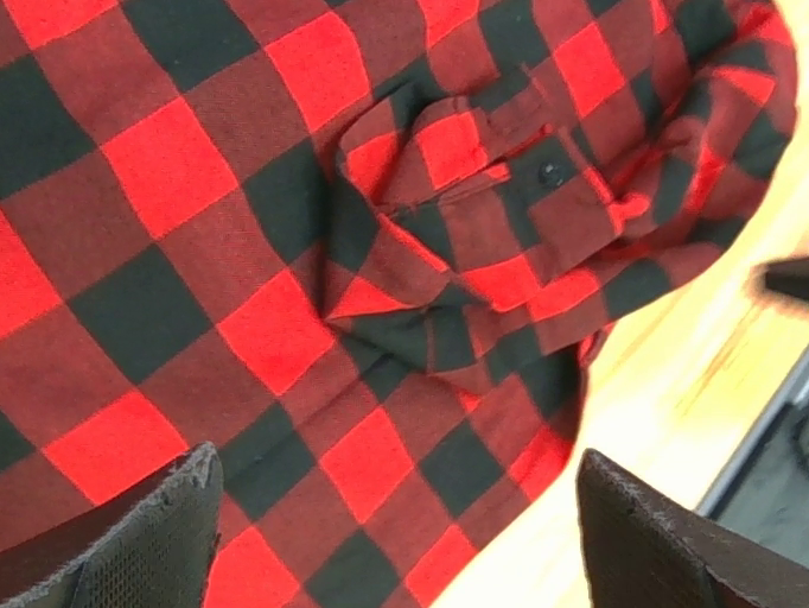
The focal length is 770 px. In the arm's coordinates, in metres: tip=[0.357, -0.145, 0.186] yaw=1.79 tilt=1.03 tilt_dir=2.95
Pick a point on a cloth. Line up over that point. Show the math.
Cloth: pixel (96, 203)
Going straight down, the gripper lands at: (146, 430)
Gap right in the image ≈ -0.021 m
Gap up in the image ≈ 0.085 m
Image right, in the arm's axes = (cos(yaw), sin(yaw)) = (cos(1.79), sin(1.79)) = (-0.217, 0.976)
Image up, in the arm's axes = (-sin(yaw), cos(yaw)) = (-0.976, -0.217)
Move = gap right · image right + gap up · image up = -0.021 · (-0.217, 0.976) + 0.085 · (-0.976, -0.217) = (-0.078, -0.039) m
Target = tip + move = (0.357, -0.145) + (-0.078, -0.039) = (0.279, -0.184) m
Distance to move = √((-0.078)² + (-0.039)²) = 0.087 m
Lined up to begin with (within 0.02 m)? 0.087 ≥ 0.02, so no
